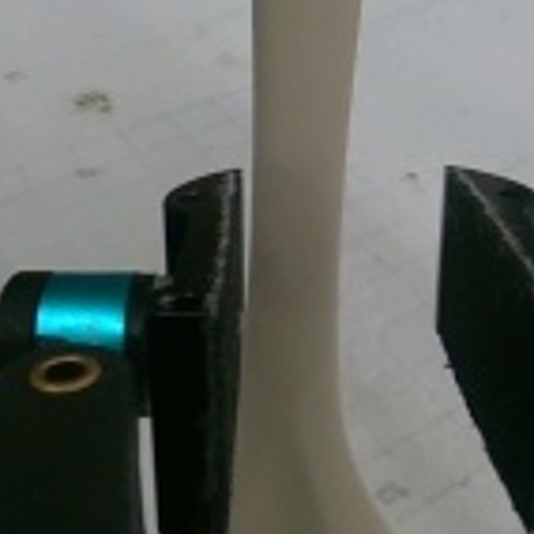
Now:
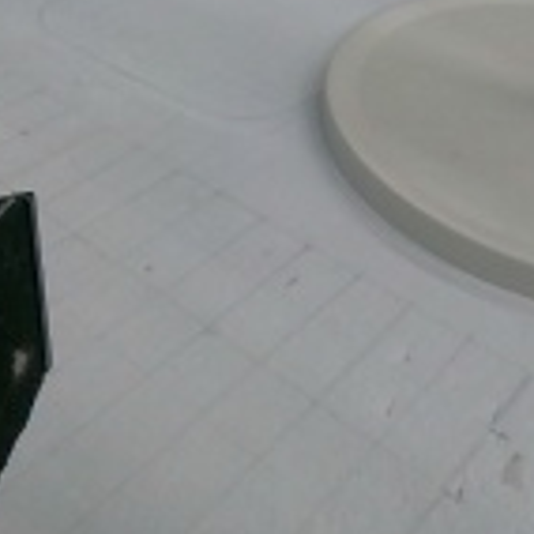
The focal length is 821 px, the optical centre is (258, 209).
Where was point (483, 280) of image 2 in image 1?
out of view
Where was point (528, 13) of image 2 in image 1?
out of view
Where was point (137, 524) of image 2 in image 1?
out of view
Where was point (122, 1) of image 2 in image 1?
out of view
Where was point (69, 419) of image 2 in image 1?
out of view
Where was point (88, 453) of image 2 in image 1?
out of view
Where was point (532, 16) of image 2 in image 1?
out of view
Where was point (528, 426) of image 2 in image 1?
out of view
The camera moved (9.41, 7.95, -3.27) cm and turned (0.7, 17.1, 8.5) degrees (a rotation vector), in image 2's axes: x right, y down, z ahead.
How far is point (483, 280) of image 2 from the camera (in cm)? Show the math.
Match in image 1: out of view, so can't triangulate
Estimated depth ≈ 25.4 cm
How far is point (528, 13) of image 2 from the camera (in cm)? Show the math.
Match in image 1: out of view, so can't triangulate
Estimated depth ≈ 37.7 cm
